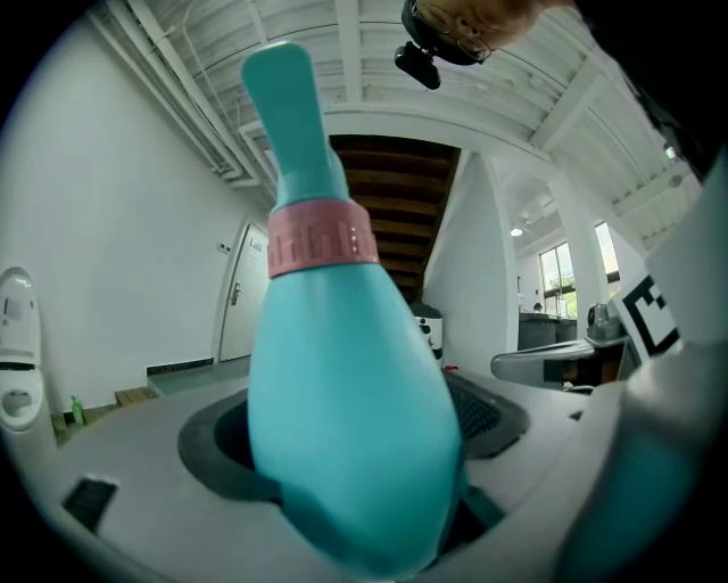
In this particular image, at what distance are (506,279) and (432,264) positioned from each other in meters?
1.533

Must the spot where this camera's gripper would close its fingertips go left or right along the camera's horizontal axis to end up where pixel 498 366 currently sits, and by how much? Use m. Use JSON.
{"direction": "right", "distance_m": 0.133}

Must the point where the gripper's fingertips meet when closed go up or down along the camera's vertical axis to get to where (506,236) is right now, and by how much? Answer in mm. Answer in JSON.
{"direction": "up", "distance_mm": 422}

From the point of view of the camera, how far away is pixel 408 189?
5.316ft

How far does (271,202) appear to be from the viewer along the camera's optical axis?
235.4 centimetres

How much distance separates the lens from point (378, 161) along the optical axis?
1.463 m

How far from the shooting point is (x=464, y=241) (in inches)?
58.46

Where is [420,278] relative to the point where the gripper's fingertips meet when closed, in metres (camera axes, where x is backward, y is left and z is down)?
(-2.332, -0.796, -0.230)

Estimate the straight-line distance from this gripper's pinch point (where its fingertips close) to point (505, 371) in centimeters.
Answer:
14.0

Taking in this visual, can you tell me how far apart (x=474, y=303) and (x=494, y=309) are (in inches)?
10.00

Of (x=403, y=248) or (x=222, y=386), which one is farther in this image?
(x=403, y=248)

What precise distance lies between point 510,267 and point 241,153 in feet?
8.091

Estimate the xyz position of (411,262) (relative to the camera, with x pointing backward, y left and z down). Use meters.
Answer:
(-2.339, -0.642, -0.391)

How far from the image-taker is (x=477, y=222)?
1262 mm

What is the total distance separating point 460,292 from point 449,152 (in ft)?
4.606

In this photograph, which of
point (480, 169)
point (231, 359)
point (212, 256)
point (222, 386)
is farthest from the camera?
point (231, 359)

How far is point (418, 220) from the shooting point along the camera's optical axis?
6.259 ft

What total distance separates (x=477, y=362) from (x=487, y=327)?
0.906 ft

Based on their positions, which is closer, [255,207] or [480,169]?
[480,169]

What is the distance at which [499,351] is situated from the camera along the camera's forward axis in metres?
0.869

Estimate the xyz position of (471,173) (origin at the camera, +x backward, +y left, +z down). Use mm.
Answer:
(-1307, -1016, -1119)

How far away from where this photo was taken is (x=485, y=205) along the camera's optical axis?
1.134m

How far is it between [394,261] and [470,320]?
4.374ft

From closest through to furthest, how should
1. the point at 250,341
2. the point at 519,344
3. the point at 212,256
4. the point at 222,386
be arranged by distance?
the point at 519,344 < the point at 222,386 < the point at 212,256 < the point at 250,341

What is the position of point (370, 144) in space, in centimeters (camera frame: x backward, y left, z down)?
(-138.6, -5.0, -143.3)

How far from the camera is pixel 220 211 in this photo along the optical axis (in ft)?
5.228
